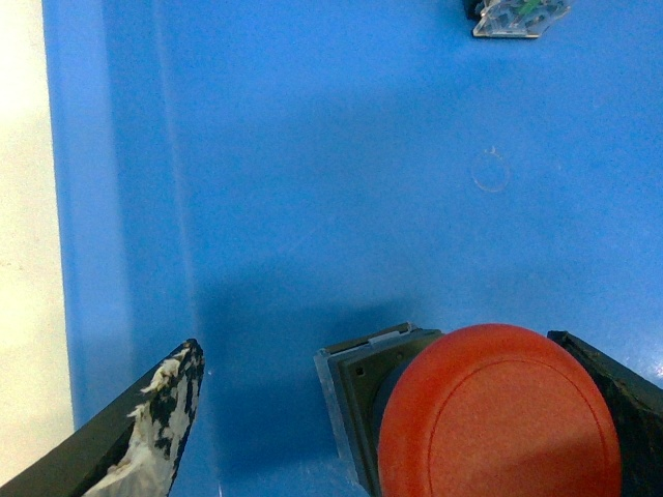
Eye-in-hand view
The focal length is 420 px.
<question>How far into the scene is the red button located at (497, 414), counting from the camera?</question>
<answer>Approximately 6.3 cm.</answer>
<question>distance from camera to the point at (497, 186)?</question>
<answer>Approximately 15.0 cm.</answer>
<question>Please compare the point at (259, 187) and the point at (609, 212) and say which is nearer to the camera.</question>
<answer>The point at (259, 187).</answer>
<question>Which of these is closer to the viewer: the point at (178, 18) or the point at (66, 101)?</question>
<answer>The point at (66, 101).</answer>
